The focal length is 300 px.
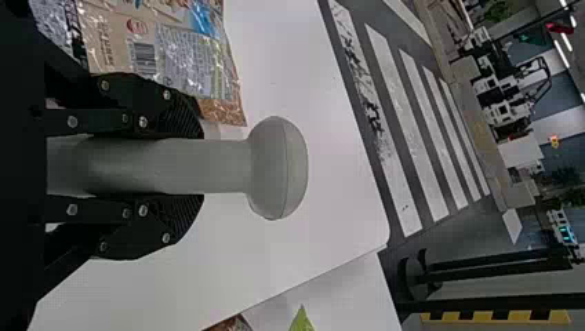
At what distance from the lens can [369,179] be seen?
0.541 meters

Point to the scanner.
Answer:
(276, 167)

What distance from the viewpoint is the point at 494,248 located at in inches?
165.44

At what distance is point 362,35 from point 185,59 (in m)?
3.223

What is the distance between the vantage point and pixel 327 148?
0.476m

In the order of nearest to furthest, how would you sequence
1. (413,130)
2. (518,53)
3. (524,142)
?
1. (413,130)
2. (524,142)
3. (518,53)

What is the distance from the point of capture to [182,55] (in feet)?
0.849

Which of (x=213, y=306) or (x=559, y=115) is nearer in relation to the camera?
(x=213, y=306)

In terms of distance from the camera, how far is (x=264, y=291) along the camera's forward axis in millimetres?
304

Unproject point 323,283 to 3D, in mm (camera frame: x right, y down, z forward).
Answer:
(39, 176, 441)

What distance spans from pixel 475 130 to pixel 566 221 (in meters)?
8.798

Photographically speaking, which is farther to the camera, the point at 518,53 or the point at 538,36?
the point at 518,53

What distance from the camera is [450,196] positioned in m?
3.507

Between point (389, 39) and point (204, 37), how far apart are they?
13.357ft

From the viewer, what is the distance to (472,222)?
382.6 centimetres

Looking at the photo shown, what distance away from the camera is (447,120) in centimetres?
473.4

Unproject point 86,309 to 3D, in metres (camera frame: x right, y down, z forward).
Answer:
(-0.141, 0.097, 0.198)

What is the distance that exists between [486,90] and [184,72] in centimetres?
927.8
